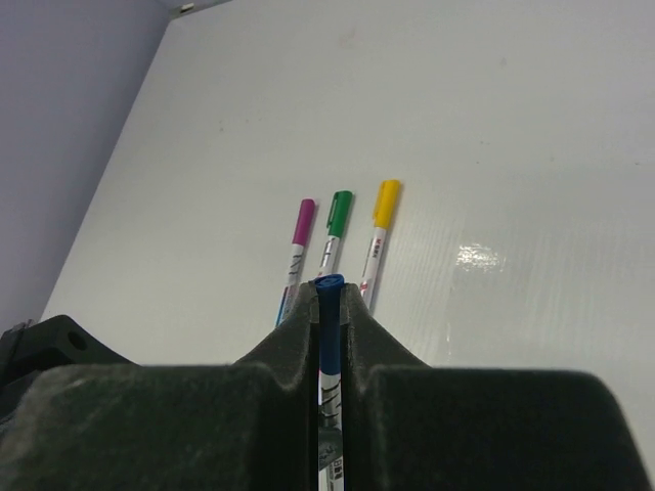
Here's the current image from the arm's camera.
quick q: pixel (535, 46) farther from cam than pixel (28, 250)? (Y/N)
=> N
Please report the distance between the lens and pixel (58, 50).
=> about 546 millimetres
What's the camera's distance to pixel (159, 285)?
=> about 434 millimetres
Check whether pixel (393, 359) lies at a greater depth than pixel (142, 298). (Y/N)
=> N
